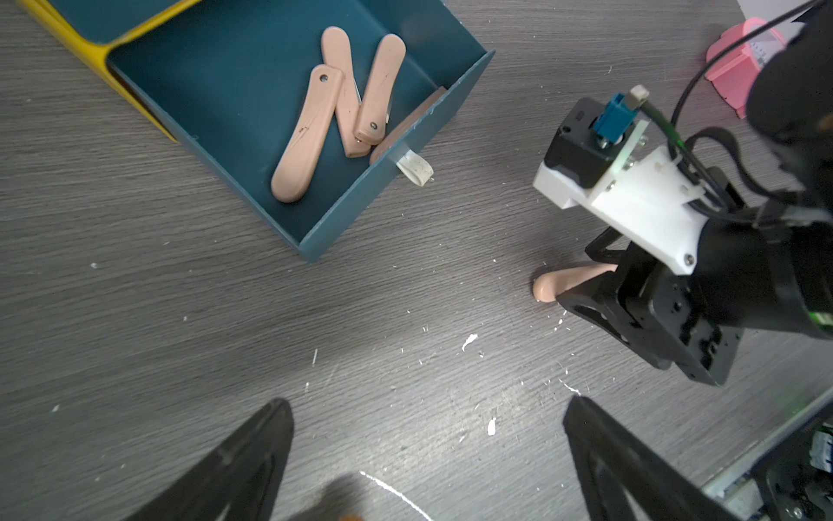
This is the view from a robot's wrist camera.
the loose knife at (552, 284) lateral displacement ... right by 107 millimeters
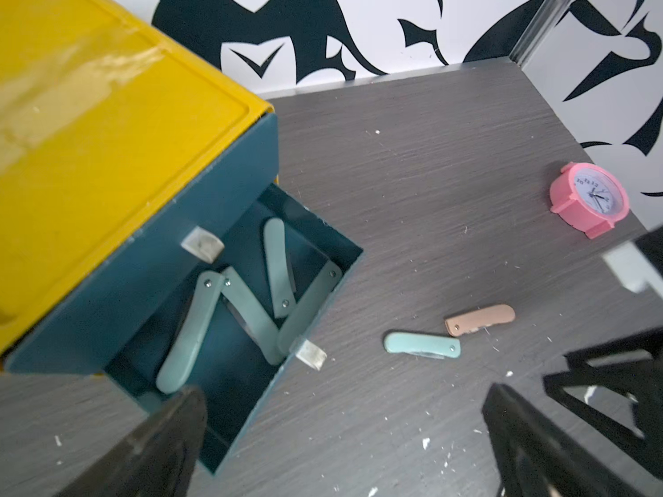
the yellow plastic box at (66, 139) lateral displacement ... left by 151 millimeters
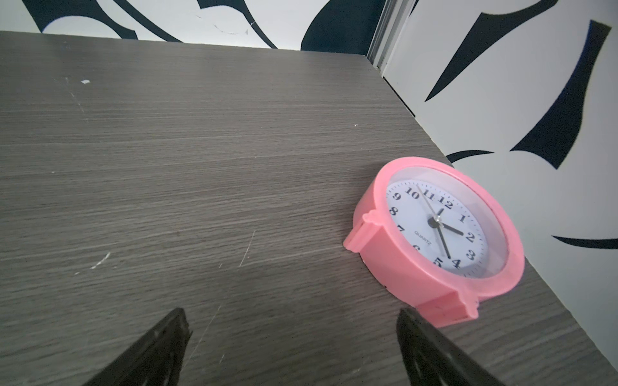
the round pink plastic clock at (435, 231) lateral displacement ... right by 96 millimeters
